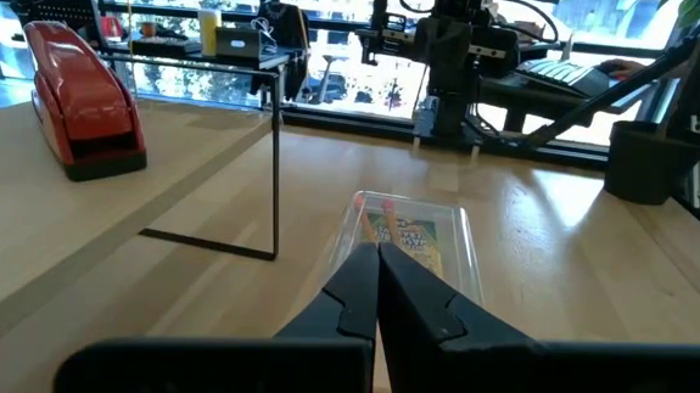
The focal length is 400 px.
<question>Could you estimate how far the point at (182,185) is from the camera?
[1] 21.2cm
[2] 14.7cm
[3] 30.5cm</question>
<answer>1</answer>
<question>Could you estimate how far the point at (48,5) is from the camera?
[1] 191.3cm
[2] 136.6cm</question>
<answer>1</answer>
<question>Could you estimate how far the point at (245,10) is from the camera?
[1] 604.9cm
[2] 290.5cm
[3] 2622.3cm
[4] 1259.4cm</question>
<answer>2</answer>
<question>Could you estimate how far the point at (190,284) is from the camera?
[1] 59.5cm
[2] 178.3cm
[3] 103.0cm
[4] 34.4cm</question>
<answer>4</answer>
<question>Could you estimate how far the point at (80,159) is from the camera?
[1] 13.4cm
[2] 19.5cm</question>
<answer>2</answer>
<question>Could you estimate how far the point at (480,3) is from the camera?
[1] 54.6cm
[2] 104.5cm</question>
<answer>1</answer>
